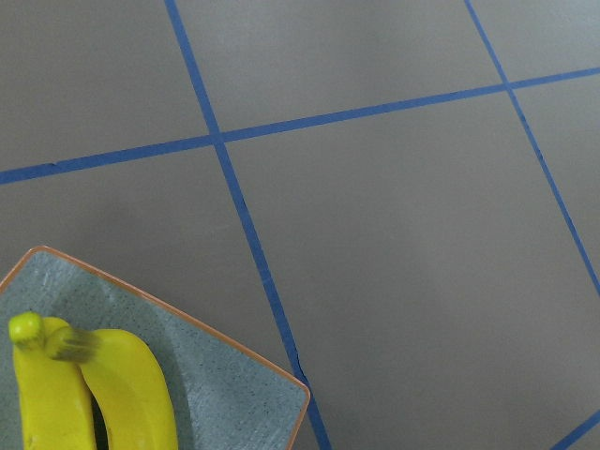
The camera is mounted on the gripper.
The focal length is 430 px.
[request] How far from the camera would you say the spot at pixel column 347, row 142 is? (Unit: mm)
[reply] 456mm
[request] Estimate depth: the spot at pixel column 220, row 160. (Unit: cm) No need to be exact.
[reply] 40cm
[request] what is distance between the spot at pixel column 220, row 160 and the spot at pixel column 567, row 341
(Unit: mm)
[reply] 437mm
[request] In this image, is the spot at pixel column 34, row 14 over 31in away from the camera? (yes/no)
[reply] no
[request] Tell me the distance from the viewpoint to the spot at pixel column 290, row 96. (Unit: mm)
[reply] 444mm
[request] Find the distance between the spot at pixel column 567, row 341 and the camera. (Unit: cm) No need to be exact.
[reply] 50cm
